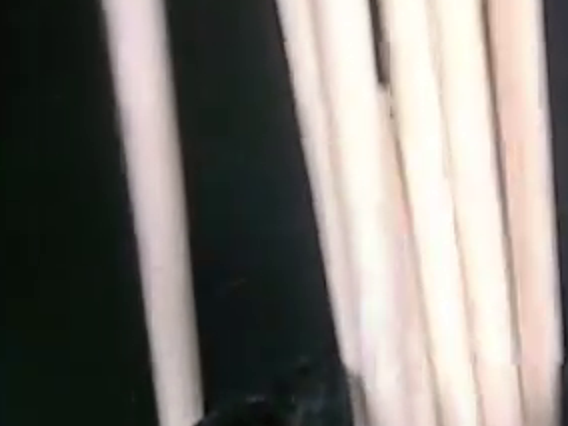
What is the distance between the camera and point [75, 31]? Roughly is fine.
11 centimeters
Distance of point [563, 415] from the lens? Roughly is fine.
13 centimeters
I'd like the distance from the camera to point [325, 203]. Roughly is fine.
12 centimeters
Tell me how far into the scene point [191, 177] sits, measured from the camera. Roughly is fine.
12 centimeters
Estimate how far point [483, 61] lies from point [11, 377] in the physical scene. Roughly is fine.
8 centimeters
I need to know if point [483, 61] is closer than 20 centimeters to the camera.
Yep
